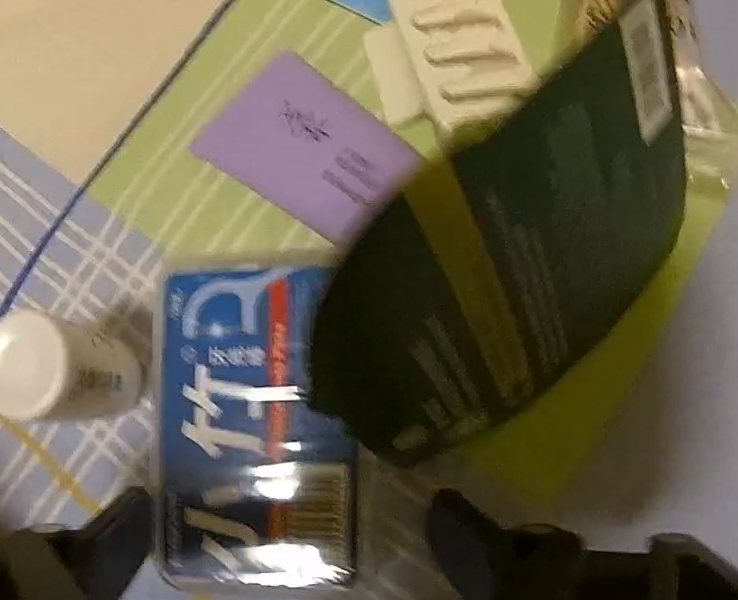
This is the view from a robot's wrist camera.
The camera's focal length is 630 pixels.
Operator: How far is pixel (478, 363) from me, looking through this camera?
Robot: Pixel (478, 363) sits about 12.8 centimeters away.
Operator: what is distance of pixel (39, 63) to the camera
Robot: I'd say 19.7 centimeters.
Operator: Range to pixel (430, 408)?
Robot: Maybe 13.0 centimeters.
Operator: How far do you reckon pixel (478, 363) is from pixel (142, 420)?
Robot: Roughly 9.7 centimeters in a straight line.
